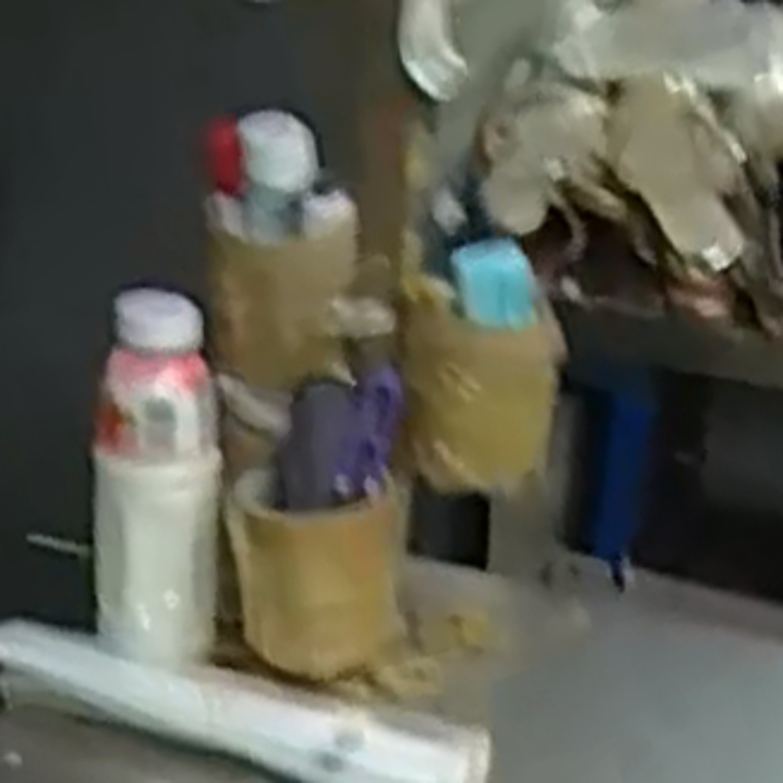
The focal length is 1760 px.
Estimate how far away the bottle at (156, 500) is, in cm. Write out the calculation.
Endpoints: (156, 288), (156, 663)
Real size ≈ 20.0 cm
Apparent size = 663 − 288 = 375 px
Depth = focal length × real size / apparent size = 1760 × 20.0 / 375 = 93.9 cm
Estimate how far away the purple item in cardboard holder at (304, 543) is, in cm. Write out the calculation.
Endpoints: (316, 375), (329, 684)
Real size ≈ 16.2 cm
Apparent size = √((329 − 316)² + (684 − 375)²) = 309 px
Depth = focal length × real size / apparent size = 1760 × 16.2 / 309 = 92.3 cm
